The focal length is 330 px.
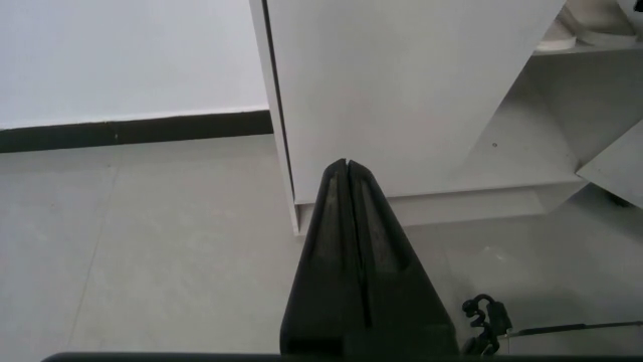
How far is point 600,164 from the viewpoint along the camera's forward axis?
0.418 metres

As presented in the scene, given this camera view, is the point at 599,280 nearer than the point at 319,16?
No

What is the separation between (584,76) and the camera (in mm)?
429

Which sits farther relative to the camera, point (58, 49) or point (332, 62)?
point (58, 49)

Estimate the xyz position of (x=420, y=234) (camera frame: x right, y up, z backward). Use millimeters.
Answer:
(168, -80, -543)

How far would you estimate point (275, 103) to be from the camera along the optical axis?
11.01 inches

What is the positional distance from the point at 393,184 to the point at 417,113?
12.7cm

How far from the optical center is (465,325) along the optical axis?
478mm

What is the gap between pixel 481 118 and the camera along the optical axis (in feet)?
1.068

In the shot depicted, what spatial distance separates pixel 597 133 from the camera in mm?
414

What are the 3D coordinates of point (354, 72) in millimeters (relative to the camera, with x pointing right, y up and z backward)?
(29, 91, -264)

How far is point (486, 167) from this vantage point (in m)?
0.459

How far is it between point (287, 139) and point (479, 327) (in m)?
0.396

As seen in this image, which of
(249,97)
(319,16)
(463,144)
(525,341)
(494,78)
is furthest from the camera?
(249,97)

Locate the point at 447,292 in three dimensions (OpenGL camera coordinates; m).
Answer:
(0.196, -0.160, -0.499)

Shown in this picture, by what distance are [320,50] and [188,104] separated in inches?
15.61

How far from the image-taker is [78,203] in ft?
1.854

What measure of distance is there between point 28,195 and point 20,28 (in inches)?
11.18

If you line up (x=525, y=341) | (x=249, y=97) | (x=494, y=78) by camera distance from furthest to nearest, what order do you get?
(x=249, y=97) → (x=525, y=341) → (x=494, y=78)

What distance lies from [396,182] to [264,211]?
24.3 centimetres

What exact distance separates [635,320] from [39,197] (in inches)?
38.32

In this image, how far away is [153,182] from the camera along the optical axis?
1.918 ft

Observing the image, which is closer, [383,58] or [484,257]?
[383,58]
